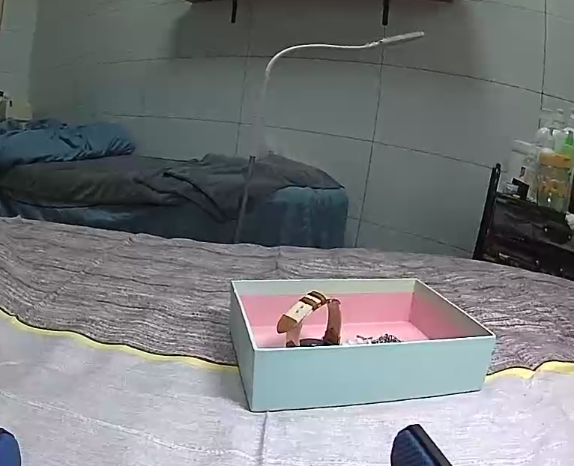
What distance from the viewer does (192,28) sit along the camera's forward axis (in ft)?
6.560

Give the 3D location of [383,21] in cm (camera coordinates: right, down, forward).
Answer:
(38.6, -79.7, 158.7)

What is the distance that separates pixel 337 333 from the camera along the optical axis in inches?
15.90

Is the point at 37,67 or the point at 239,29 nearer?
the point at 239,29

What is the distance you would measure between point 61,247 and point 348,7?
4.895 feet

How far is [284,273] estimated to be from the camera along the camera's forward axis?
1.985 ft

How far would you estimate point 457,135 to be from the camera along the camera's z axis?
1.526 metres

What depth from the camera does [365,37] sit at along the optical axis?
1629mm

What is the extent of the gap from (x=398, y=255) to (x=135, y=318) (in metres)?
0.465

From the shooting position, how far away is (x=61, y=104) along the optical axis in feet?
8.241

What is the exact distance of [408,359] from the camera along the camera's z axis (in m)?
0.320

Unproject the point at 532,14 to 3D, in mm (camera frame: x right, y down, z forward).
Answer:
(882, -776, 1316)

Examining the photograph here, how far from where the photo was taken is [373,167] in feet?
5.543

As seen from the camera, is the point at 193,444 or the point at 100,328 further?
the point at 100,328

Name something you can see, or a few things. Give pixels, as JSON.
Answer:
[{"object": "small dark chain", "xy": [385, 339]}]

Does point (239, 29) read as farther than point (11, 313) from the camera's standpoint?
Yes

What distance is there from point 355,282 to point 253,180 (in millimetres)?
765

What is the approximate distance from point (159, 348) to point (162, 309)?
0.282ft
